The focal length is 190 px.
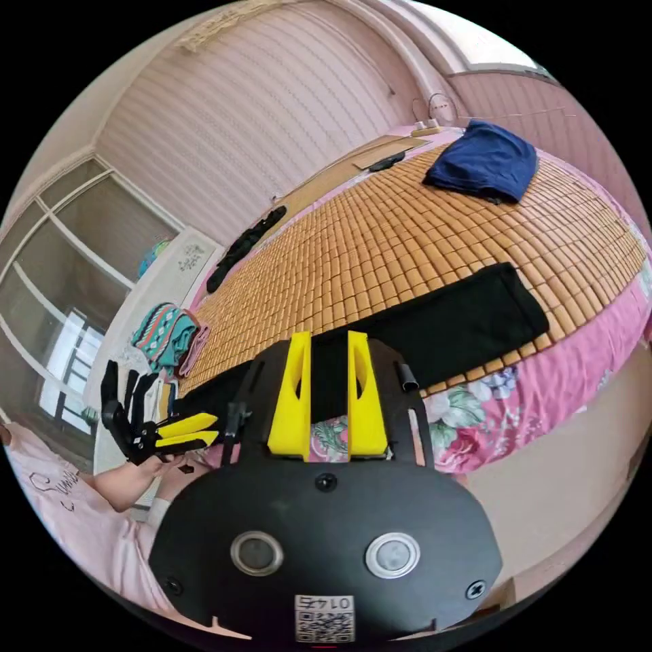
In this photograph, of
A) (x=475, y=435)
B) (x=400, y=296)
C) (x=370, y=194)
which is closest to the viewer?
(x=475, y=435)

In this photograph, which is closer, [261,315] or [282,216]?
[261,315]

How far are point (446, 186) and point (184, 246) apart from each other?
90.57 inches

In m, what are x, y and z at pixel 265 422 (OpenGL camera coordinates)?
(-0.022, -0.034, -0.066)

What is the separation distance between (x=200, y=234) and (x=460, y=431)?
2.67m

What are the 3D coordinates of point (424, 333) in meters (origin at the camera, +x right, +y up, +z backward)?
(0.143, -0.002, -0.249)

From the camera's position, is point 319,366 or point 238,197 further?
point 238,197

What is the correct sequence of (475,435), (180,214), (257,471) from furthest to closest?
(180,214)
(475,435)
(257,471)

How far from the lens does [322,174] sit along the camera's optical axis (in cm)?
128.2

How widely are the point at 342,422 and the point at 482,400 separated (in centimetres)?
19.3

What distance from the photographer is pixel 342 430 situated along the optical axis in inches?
10.22

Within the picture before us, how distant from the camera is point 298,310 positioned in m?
0.48

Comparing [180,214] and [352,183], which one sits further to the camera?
[180,214]

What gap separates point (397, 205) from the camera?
45.1 cm

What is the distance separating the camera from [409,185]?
0.47 metres

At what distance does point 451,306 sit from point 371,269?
7.46 inches

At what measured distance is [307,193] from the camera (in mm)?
1152

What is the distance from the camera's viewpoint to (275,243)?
89.8cm

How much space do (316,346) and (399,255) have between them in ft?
0.82

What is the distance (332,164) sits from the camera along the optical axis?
4.351 ft

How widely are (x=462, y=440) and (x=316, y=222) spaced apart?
32.62 inches

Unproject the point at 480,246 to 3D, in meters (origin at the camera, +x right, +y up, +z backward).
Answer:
(0.276, 0.150, -0.247)

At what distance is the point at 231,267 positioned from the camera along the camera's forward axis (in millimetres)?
1263
